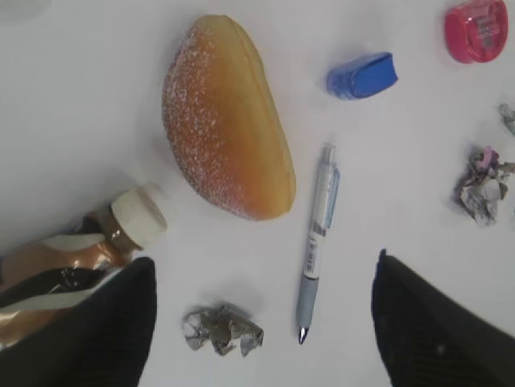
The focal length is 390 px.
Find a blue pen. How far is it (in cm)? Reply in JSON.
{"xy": [327, 181], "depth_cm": 27.1}
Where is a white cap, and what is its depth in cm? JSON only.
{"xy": [138, 215], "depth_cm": 22.0}
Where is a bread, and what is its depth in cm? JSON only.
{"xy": [224, 131], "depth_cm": 19.5}
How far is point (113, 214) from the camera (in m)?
0.220
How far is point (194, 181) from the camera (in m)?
0.206
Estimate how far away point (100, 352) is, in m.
0.082
